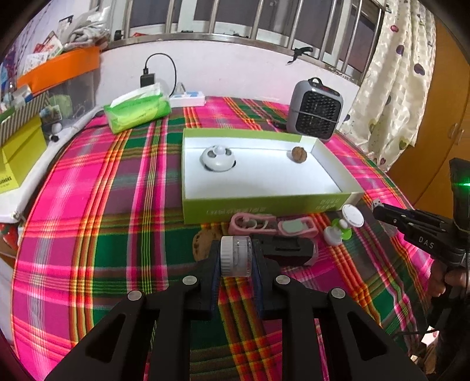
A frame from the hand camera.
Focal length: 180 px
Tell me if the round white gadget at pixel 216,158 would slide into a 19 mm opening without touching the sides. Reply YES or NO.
NO
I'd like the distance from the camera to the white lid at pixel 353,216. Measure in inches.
about 7.0 in
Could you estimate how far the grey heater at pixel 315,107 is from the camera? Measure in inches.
about 12.2 in
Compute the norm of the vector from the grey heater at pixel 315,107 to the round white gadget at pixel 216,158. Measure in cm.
about 24.7 cm
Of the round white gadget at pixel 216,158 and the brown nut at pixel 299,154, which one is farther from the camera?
the brown nut
